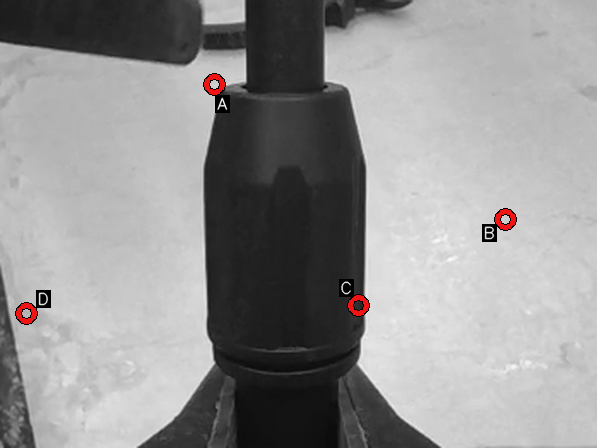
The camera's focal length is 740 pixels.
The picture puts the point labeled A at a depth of forty-nine centimetres.
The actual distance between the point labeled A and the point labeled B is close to twenty-one centimetres.
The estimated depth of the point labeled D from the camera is forty-one centimetres.
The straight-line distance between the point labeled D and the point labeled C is thirty-four centimetres.
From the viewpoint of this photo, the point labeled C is eleven centimetres away.
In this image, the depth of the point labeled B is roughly forty-one centimetres.
